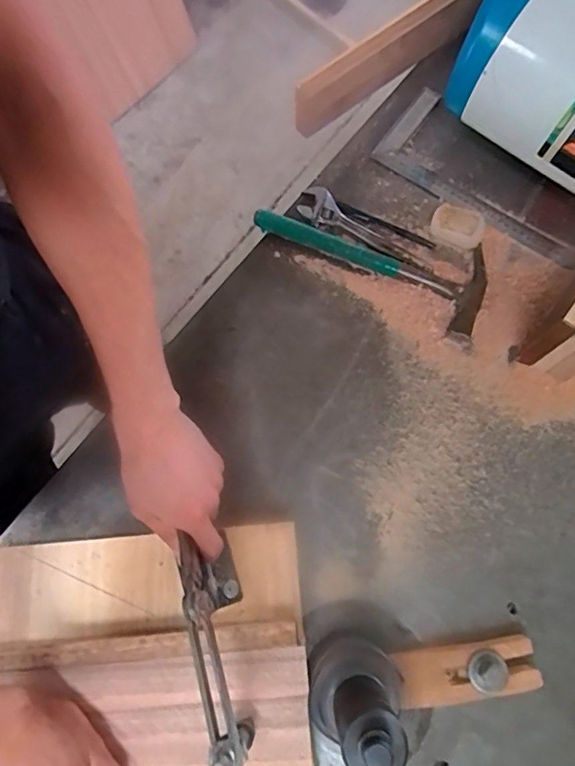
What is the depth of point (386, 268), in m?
0.619
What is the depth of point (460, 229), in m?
0.619
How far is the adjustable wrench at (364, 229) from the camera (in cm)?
63.6
